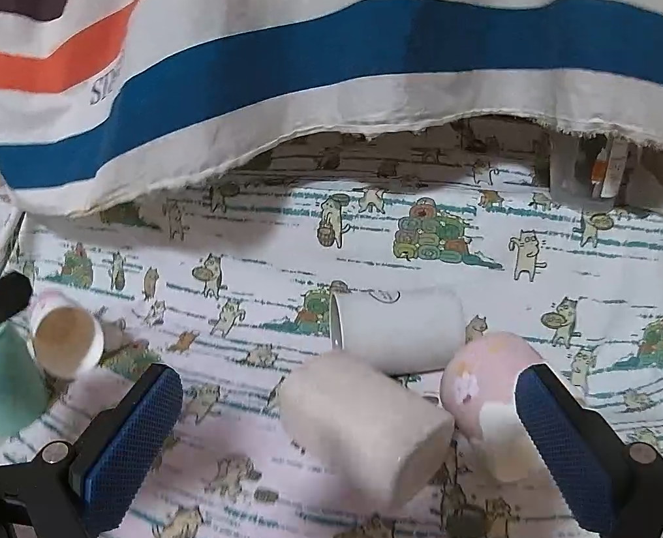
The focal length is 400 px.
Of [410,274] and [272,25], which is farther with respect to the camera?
[410,274]

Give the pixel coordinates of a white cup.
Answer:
(396, 328)

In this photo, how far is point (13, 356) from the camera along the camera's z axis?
0.267 m

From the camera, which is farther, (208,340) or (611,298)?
(208,340)

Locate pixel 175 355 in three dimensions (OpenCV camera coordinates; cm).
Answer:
(-16.4, 9.2, 39.3)

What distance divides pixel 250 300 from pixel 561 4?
43.6 cm

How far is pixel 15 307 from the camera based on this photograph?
0.134 meters

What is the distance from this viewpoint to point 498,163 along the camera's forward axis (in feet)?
1.427

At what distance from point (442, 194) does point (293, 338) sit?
0.214m

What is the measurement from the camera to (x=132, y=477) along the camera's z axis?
76 mm

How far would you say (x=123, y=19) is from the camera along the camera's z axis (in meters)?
0.356

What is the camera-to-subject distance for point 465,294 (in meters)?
0.387

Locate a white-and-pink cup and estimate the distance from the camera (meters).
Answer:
[67,332], 0.366 meters

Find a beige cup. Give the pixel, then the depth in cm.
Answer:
[366, 427], 22.3 cm

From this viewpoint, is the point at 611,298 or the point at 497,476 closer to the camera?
the point at 497,476

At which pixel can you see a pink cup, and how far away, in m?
(488,404), 0.237 m

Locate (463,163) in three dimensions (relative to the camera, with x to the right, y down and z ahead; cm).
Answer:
(15.5, -12.3, 44.1)

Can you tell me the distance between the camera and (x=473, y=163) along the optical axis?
0.438 meters

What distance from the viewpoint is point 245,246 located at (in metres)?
0.442

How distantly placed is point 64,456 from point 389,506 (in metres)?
0.218

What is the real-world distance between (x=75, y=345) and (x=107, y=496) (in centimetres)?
38.9
